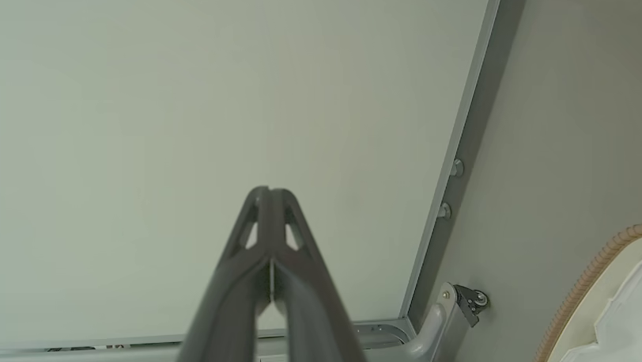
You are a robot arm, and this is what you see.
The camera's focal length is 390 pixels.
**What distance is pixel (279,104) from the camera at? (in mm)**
653 mm

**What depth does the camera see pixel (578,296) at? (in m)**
0.429 m

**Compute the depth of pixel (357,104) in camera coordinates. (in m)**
0.686 m

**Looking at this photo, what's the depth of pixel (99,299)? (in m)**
0.773 m

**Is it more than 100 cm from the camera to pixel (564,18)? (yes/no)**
No

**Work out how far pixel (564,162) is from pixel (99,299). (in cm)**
89.0 cm

